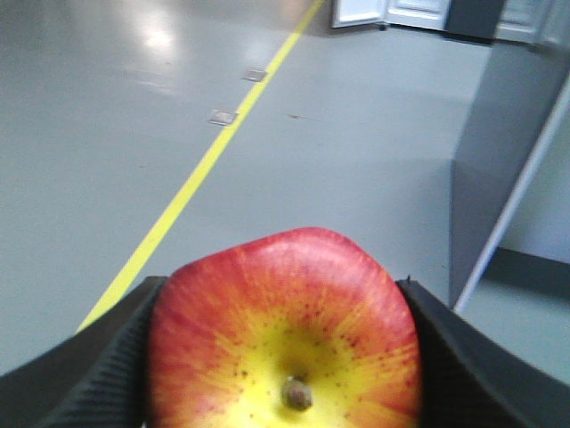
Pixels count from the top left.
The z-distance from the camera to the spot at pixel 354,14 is 2758 millimetres.
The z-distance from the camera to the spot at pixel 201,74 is 2387 millimetres.
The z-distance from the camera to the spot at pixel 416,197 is 1704 millimetres.
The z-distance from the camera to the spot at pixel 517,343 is 1263 millimetres.
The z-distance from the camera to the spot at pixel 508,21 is 1363 millimetres.
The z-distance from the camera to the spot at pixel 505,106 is 1218 millimetres.
